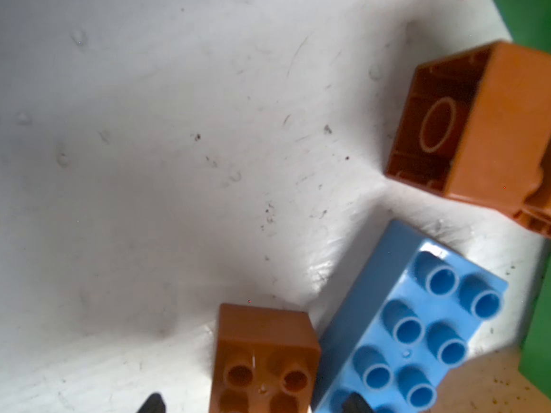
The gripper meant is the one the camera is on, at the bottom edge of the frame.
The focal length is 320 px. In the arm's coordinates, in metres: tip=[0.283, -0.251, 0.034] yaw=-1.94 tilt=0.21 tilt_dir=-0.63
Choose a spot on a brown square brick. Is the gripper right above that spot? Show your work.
Brown square brick: at (262, 367)
Going straight down, the gripper lands at: (249, 402)
Offset right in the image ≈ 0.003 m
Offset up in the image ≈ 0.011 m
Image right, in the arm's axes = (cos(yaw), sin(yaw)) = (cos(-1.94), sin(-1.94)) = (-0.361, -0.933)
Image up, in the arm's axes = (-sin(yaw), cos(yaw)) = (0.933, -0.361)
Move = offset right * image right + offset up * image up = 0.003 * (-0.361, -0.933) + 0.011 * (0.933, -0.361) = (0.009, -0.007) m
New position = tip + move = (0.283, -0.251) + (0.009, -0.007) = (0.292, -0.258) m
Length of the move = sqrt(0.009^2 + (-0.007)^2) = 0.011 m
Lined up (within 0.02 m)? 0.011 < 0.02, so yes
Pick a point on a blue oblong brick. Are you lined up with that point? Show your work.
Blue oblong brick: at (410, 323)
Going straight down, the gripper lands at: (249, 402)
Offset right in the image ≈ 0.047 m
Offset up in the image ≈ 0.022 m
Image right, in the arm's axes = (cos(yaw), sin(yaw)) = (cos(-1.94), sin(-1.94)) = (-0.361, -0.933)
Image up, in the arm's axes = (-sin(yaw), cos(yaw)) = (0.933, -0.361)
Move = offset right * image right + offset up * image up = 0.047 * (-0.361, -0.933) + 0.022 * (0.933, -0.361) = (0.004, -0.052) m
New position = tip + move = (0.283, -0.251) + (0.004, -0.052) = (0.287, -0.303) m
Length of the move = sqrt(0.004^2 + (-0.052)^2) = 0.052 m
Lined up (within 0.02 m)? 0.052 >= 0.02, so no
